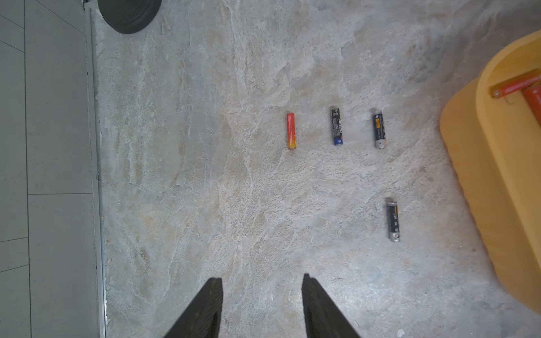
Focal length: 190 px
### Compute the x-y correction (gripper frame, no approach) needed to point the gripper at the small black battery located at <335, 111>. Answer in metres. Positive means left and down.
(-0.086, -0.049)

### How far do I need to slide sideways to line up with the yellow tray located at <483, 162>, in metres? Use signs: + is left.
-0.197

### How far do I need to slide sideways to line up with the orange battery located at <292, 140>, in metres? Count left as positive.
-0.035

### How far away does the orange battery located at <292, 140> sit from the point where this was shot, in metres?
0.238

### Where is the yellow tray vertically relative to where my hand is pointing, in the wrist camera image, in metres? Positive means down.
-0.022

